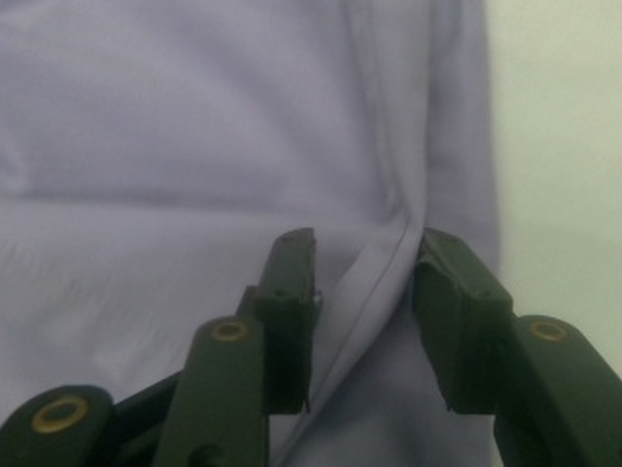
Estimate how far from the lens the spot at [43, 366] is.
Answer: It's roughly 11.1 cm from the lens.
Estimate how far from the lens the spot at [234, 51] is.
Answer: It's roughly 12.4 cm from the lens.
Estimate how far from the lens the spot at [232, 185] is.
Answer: It's roughly 11.4 cm from the lens.
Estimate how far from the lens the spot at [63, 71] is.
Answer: It's roughly 13.2 cm from the lens.
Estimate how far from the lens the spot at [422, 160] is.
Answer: It's roughly 9.8 cm from the lens.
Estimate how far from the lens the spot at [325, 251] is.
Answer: It's roughly 10.3 cm from the lens.
